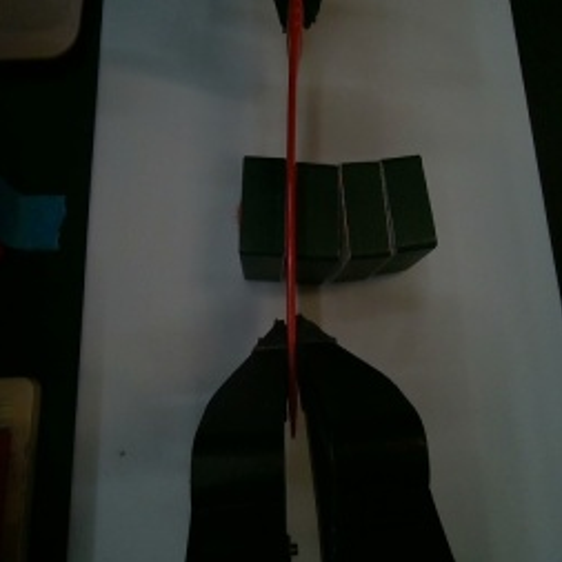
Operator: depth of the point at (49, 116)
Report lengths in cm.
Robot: 19.0
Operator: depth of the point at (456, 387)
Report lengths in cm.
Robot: 16.9
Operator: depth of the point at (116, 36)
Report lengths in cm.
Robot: 20.3
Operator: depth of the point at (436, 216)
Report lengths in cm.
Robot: 18.9
